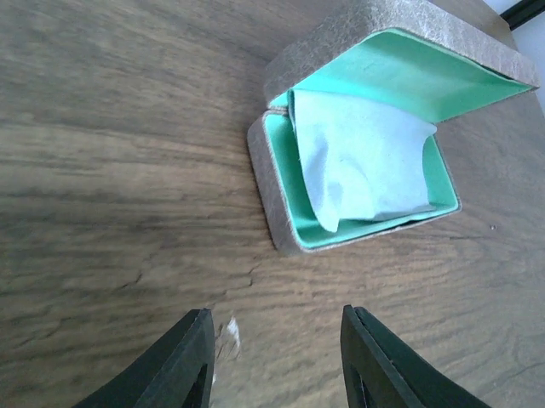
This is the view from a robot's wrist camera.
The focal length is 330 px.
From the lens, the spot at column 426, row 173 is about 24.2 centimetres away.
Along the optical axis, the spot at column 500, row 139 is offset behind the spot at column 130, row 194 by 26.5 centimetres.
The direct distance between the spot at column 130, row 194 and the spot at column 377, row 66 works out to 12.4 centimetres.
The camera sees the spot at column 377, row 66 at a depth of 15.7 centimetres.
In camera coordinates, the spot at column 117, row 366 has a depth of 10.2 centimetres.
